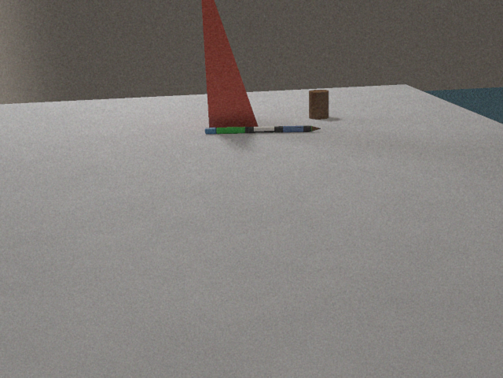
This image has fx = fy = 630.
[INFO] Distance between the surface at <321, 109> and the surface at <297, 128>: 3.5 inches
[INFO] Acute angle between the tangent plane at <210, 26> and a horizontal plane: 90°
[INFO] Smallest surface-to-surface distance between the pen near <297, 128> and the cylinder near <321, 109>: 3.0 inches
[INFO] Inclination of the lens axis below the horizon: 17°
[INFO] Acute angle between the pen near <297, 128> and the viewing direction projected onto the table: 84°
